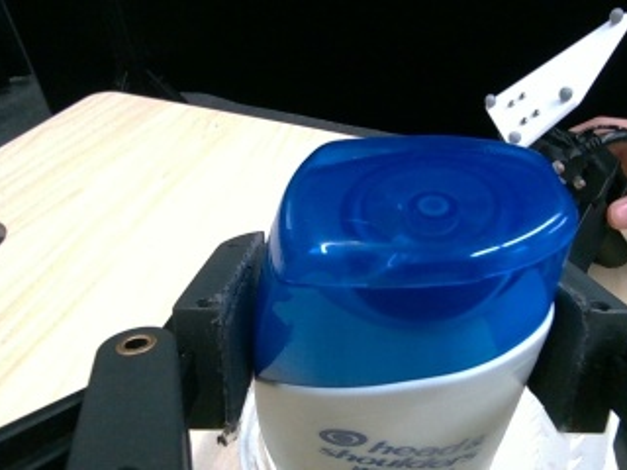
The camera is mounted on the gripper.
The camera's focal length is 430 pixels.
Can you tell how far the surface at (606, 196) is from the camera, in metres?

Estimated at 0.238 m.

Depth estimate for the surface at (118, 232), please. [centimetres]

Maybe 33.5 cm.

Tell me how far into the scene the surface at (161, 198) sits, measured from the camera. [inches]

The surface at (161, 198) sits about 14.3 in away.

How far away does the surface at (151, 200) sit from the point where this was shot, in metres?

It's about 0.363 m away.

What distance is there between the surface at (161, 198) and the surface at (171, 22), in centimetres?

113.0 cm or so.

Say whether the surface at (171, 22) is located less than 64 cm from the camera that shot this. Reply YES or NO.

NO

